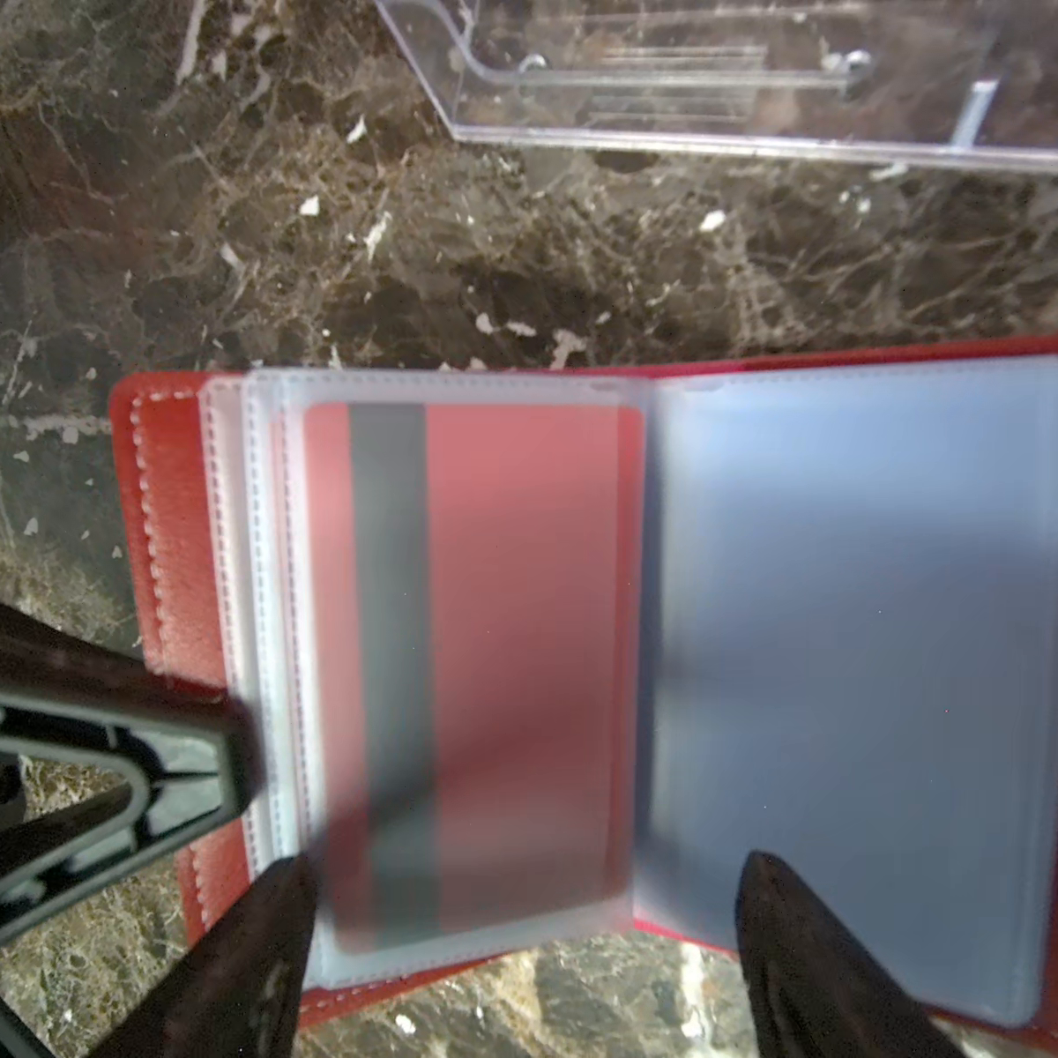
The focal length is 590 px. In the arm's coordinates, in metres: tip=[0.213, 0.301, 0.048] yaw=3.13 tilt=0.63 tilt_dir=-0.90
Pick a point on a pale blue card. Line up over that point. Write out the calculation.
Pale blue card: pixel (864, 685)
Where the gripper would land: (526, 873)
Offset right in the image ~ 0.052 m
Offset up in the image ~ 0.029 m
Image right, in the arm's axes = (cos(yaw), sin(yaw)) = (cos(3.13), sin(3.13)) = (-1.000, 0.012)
Image up, in the arm's axes = (-sin(yaw), cos(yaw)) = (-0.012, -1.000)
Move = offset right * image right + offset up * image up = 0.052 * (-1.000, 0.012) + 0.029 * (-0.012, -1.000) = (-0.052, -0.028) m
Goal = tip + move = (0.213, 0.301) + (-0.052, -0.028) = (0.161, 0.273) m
Length of the move = sqrt((-0.052)**2 + (-0.028)**2) = 0.059 m
Already lined up (within 0.02 m)? 0.059 >= 0.02, so no
